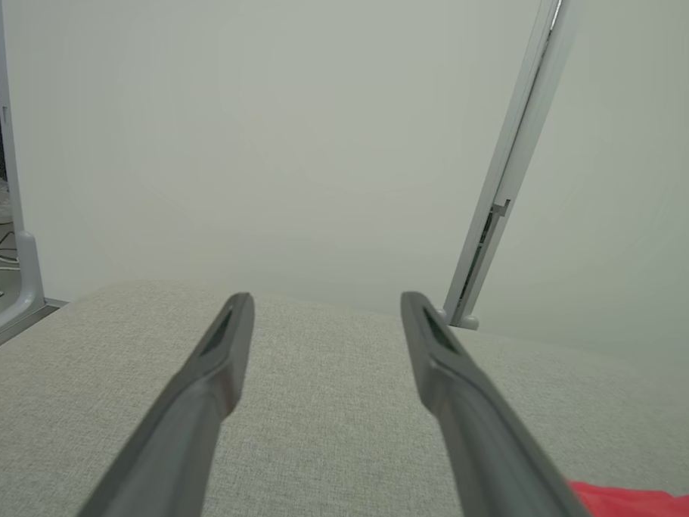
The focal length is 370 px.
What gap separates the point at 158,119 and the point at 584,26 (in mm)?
781

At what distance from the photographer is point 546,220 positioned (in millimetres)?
744

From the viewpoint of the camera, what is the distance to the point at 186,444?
6.3 centimetres

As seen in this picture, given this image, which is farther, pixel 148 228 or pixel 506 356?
pixel 148 228

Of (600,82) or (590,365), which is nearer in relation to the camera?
(590,365)

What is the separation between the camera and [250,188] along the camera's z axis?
744mm

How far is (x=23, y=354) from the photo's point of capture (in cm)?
30.5

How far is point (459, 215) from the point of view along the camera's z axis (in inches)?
29.58

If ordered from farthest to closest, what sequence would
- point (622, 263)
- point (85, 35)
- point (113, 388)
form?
point (622, 263) > point (85, 35) > point (113, 388)

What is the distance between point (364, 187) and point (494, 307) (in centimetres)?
38.4

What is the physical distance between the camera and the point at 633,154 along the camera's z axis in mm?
701

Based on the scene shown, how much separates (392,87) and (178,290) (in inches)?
20.10

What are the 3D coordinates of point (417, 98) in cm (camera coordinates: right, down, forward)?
(13.3, -29.1, 68.9)

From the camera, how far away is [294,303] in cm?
47.3

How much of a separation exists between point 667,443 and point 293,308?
1.302 feet

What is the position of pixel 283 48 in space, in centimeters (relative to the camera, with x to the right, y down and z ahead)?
(-10.8, -37.3, 66.6)

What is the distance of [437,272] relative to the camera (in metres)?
0.786
